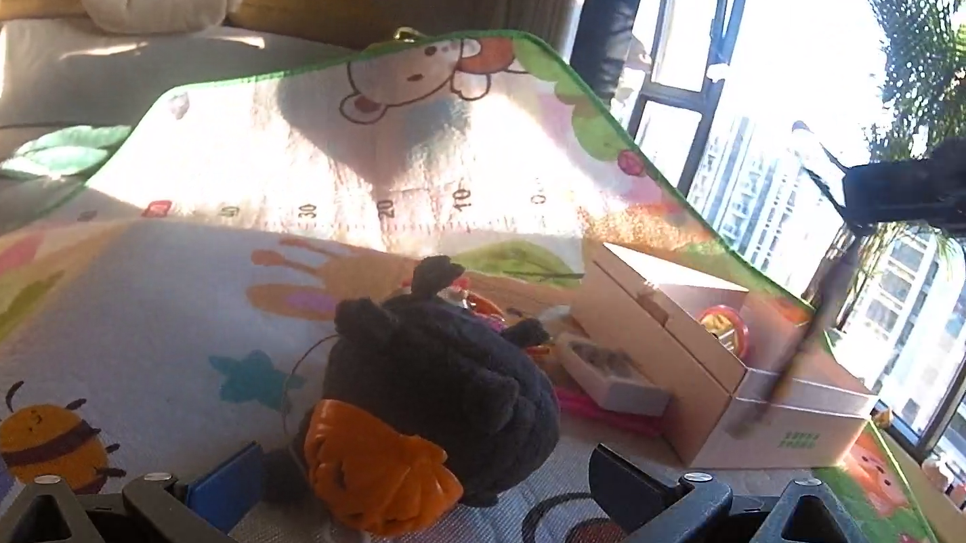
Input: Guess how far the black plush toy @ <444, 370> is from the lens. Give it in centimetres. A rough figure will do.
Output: 16 cm
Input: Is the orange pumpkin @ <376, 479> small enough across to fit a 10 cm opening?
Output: yes
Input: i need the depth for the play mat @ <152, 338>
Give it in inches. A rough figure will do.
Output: 9 in
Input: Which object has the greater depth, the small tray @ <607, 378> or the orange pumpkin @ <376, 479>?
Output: the small tray
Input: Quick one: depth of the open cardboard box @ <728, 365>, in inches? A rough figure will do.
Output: 9 in
